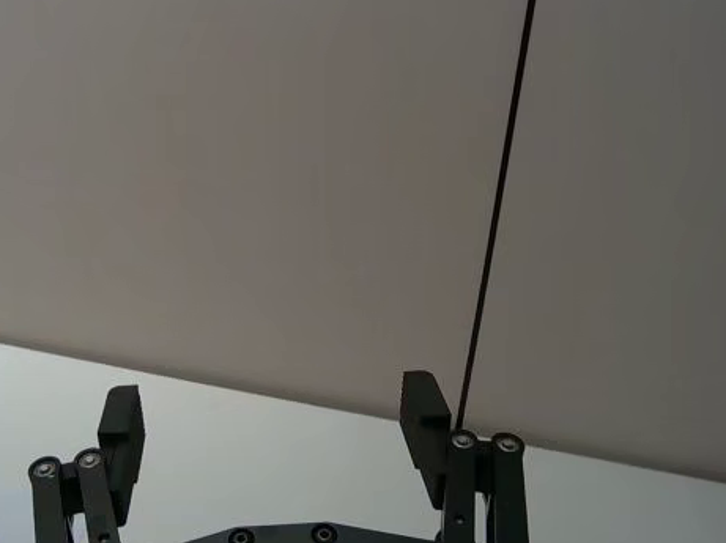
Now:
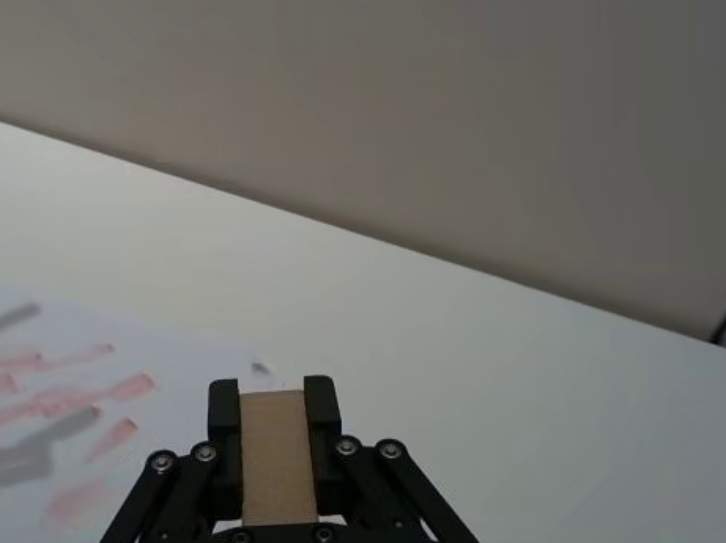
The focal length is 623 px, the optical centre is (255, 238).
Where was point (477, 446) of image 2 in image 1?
hidden
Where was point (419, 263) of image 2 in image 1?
[217, 403]
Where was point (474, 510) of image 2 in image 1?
out of view
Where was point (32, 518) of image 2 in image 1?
out of view
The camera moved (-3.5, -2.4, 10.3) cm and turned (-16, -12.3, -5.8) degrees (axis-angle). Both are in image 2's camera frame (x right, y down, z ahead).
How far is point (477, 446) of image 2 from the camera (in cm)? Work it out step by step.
Match in image 1: hidden, so can't triangulate
Estimated depth ≈ 30.6 cm
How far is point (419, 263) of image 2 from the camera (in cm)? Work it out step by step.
Match in image 1: (217, 403)
Lens distortion: small
With the camera's turn undone = (217, 403) rotated by (16, 12.3, 5.8) degrees = (344, 228)
Shift in x = 344 - 419 = -75 px
Pixels from centre = 344 - 255 = 89 px
Depth = (focal length × move right - pixels from centre × move ahead) / shift = (623 × (-3.5) - 89 × 10.3) / (-75) = (-2180.5 - 916.7) / (-75) = -3097.2 / (-75) = 41.3 cm
